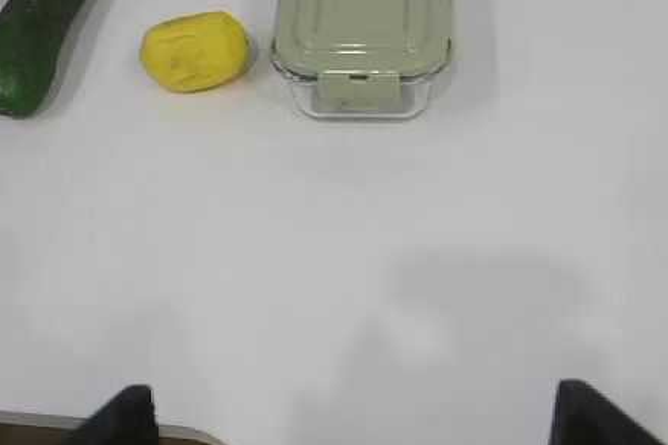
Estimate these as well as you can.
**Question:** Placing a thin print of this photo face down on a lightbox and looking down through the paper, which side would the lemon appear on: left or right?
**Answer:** right

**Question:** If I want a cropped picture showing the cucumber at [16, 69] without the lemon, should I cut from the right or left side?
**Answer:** right

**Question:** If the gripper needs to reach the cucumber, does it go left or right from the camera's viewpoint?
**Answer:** left

